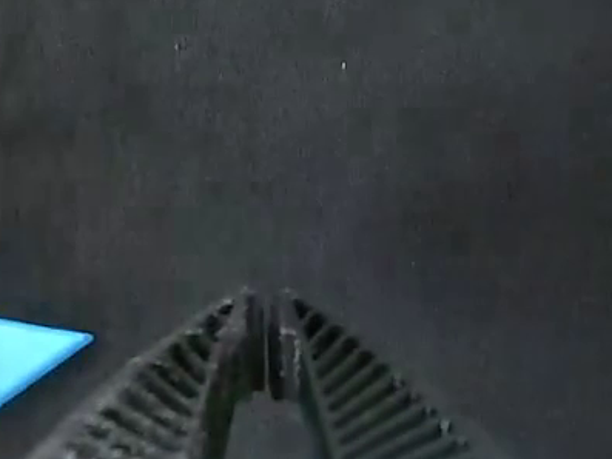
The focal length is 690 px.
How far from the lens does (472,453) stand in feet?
0.30

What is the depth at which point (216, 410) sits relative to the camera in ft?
0.35

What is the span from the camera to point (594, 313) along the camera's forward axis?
0.18 meters

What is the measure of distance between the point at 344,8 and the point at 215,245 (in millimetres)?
76

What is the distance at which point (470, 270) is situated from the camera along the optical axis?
18.5 cm

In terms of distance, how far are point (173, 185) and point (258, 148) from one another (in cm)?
2.5

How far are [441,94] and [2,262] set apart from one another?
12.8cm

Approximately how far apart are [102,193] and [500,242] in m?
0.11

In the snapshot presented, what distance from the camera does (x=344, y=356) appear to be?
116 mm

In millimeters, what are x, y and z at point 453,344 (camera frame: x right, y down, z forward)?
(39, 30, 183)

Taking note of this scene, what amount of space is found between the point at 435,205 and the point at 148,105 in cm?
8.4

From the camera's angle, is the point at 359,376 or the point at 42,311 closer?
the point at 359,376

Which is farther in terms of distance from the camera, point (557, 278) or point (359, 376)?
point (557, 278)

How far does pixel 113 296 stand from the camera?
0.622 feet

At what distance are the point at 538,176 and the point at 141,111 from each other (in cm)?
11.1

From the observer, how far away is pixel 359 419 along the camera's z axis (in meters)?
0.10

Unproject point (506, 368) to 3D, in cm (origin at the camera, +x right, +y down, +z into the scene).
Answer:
(5.3, 3.7, 18.1)

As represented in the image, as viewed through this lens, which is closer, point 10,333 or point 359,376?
point 359,376

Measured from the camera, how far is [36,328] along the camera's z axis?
7.15 inches

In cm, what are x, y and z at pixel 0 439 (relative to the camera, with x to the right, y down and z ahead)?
(-8.0, 5.5, 18.6)

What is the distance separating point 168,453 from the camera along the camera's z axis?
0.301 feet
